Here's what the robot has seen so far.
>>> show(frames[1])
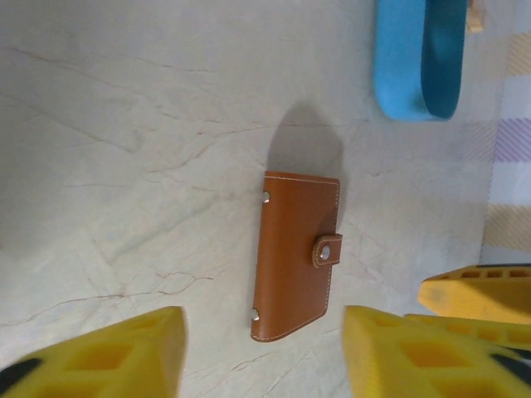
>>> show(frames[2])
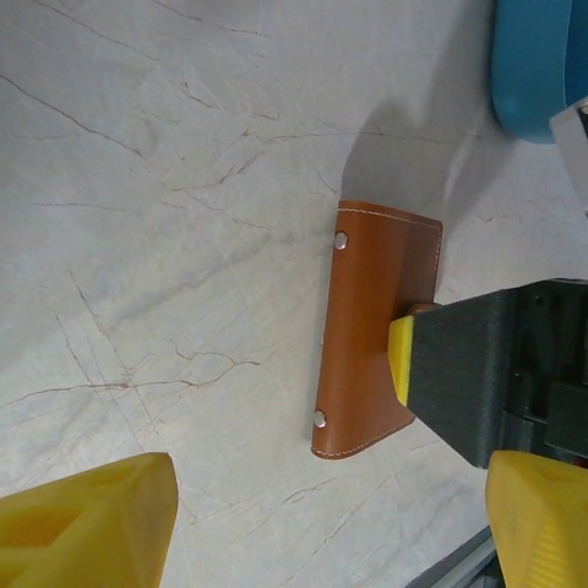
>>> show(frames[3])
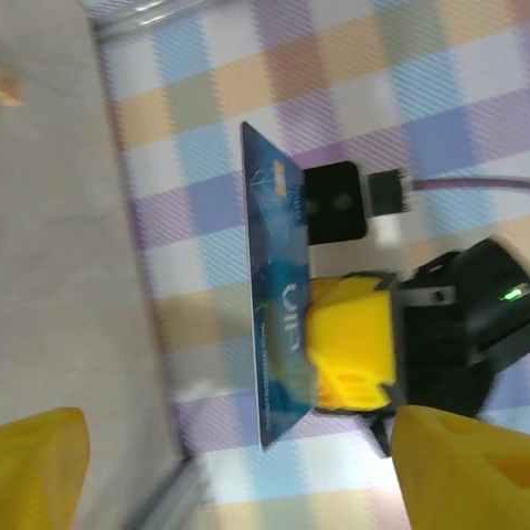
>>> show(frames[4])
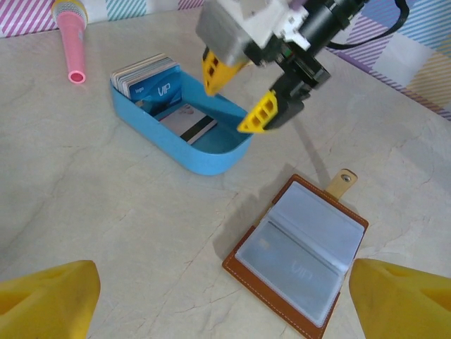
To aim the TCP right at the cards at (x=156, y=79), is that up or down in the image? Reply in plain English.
Up.
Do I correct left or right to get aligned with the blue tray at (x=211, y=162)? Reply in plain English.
Easy: left.
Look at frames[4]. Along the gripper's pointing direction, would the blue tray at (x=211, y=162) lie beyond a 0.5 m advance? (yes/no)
no
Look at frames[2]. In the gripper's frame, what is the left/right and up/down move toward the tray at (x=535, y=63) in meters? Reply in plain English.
Approximately 0.110 m right and 0.072 m up.
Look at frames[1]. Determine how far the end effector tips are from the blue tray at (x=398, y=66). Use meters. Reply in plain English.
The gap is 0.241 m.
